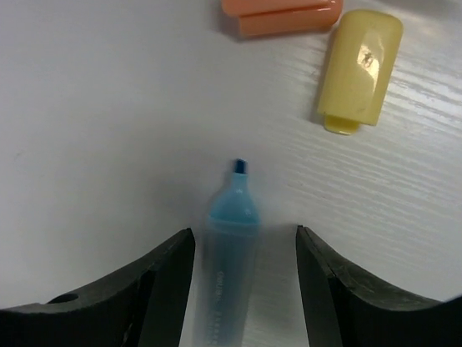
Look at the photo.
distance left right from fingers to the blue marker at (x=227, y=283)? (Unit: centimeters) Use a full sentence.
The horizontal offset in the image from the tool tip to the blue marker at (x=227, y=283) is 0.8 cm left.

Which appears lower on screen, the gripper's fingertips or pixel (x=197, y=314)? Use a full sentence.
Pixel (x=197, y=314) is lower in the photo.

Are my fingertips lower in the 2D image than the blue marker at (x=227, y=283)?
No.

